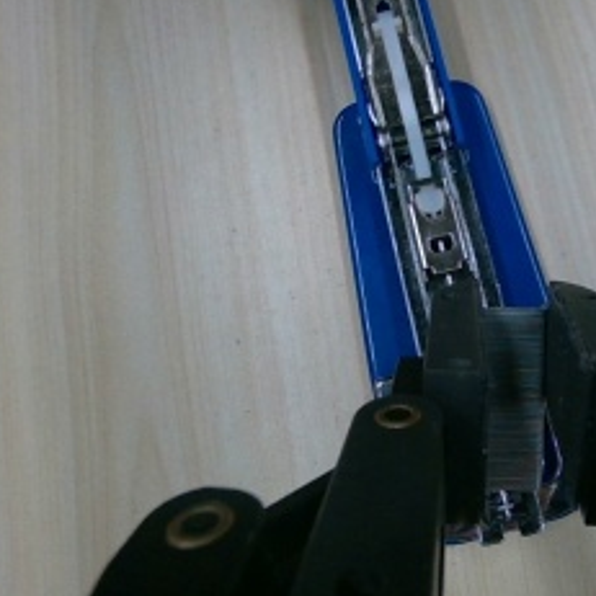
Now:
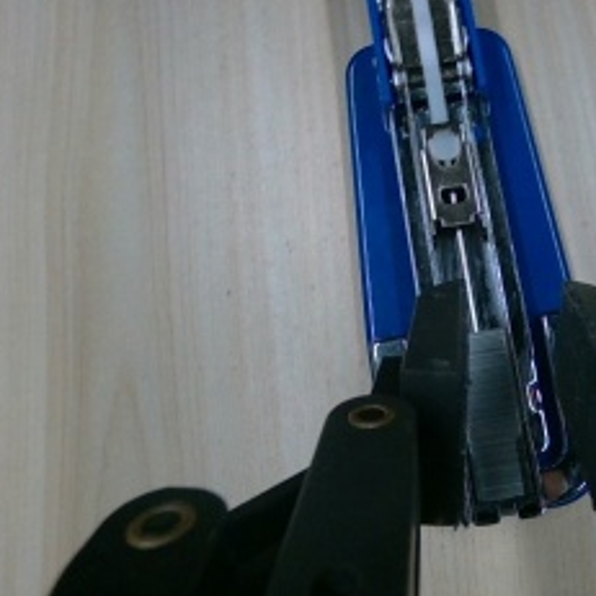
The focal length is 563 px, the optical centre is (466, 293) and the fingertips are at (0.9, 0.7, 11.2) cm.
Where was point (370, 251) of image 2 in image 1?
[367, 293]
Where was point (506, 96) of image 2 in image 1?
[483, 142]
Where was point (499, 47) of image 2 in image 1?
[473, 97]
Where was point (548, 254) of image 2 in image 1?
[531, 285]
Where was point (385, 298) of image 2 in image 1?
[384, 337]
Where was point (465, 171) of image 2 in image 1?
[450, 222]
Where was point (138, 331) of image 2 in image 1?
[155, 384]
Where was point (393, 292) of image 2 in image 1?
[391, 332]
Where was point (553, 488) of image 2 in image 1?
[548, 499]
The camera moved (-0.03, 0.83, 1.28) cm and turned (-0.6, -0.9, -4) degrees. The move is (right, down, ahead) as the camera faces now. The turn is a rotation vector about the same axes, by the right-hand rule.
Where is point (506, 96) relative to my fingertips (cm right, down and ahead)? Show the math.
Match in image 1: (483, 142)
Lens distortion: small
Corrected for the turn = (483, 142) rotated by (0.6, 0.9, 4) degrees = (503, 137)
Disparity in y = 137 - 96 = 41 px
Pixels from centre = 137 - 293 = -156 px
Depth = (focal length * move down - pixels from centre * move ahead) / disparity = (563 * 0.83 - (-156) * 1.28) / 41 = (467.29 - (-199.68)) / 41 = 666.97 / 41 = 16.3 cm
Right of the camera = (x - centre x) * depth / focal length = (506 - 466) * 16.3 / 563 = 1.2 cm
Down from the camera = (y - centre y) * depth / focal length = (96 - 293) * 16.3 / 563 = -5.7 cm
From the fingertips = (right, down, depth) - fingertips = (1.2, -5.7, 16.3) - (0.9, 0.7, 11.2) = (0.3, -6.4, 5.1) cm
Between the fingers? no
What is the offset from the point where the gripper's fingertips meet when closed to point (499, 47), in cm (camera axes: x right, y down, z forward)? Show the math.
Match in image 1: (473, 97)
Lens distortion: small
Corrected for the turn = (473, 97) rotated by (0.6, 0.9, 4) degrees = (496, 92)
Disparity in y = 92 - 47 = 45 px
Pixels from centre = 92 - 293 = -201 px
Depth = (focal length * move down - pixels from centre * move ahead) / disparity = (563 * 0.83 - (-201) * 1.28) / 45 = (467.29 - (-257.28)) / 45 = 724.57 / 45 = 16.1 cm
Right of the camera = (x - centre x) * depth / focal length = (499 - 466) * 16.1 / 563 = 0.9 cm
Down from the camera = (y - centre y) * depth / focal length = (47 - 293) * 16.1 / 563 = -7.0 cm
From the fingertips = (right, down, depth) - fingertips = (0.9, -7.0, 16.1) - (0.9, 0.7, 11.2) = (0.0, -7.7, 4.9) cm
Between the fingers? no
